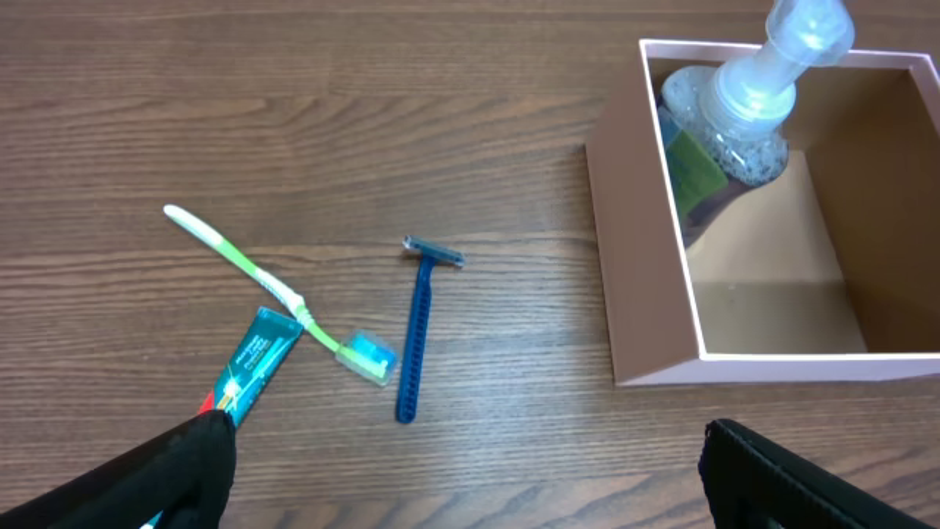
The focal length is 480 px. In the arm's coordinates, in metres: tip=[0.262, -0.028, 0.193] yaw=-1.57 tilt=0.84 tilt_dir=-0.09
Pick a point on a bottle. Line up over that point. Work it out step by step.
Bottle: at (726, 105)
Where the gripper would land: (436, 447)
Error right in the picture: about 0.142 m
Error up in the picture: about 0.166 m
Picture right, in the arm's axes = (cos(yaw), sin(yaw)) = (cos(-1.57), sin(-1.57)) = (0.001, -1.000)
Picture up, in the arm's axes = (-sin(yaw), cos(yaw)) = (1.000, 0.001)
Move = error right * picture right + error up * picture up = 0.142 * (0.001, -1.000) + 0.166 * (1.000, 0.001) = (0.166, -0.142) m
Goal = tip + move = (0.262, -0.028) + (0.166, -0.142) = (0.428, -0.170) m
Length of the move = sqrt(0.166^2 + (-0.142)^2) = 0.218 m
Lined up to begin with (within 0.02 m)? 0.218 >= 0.02, so no
